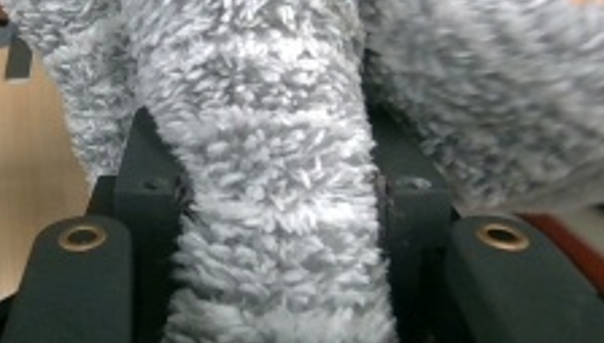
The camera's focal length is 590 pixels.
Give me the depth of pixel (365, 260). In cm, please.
8.2 cm.
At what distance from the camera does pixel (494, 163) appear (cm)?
9.9 cm.
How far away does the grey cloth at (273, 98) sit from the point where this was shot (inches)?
3.2 in.
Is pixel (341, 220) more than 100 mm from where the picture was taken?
No.
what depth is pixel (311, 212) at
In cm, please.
8.1 cm.
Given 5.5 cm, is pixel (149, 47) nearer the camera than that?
No.
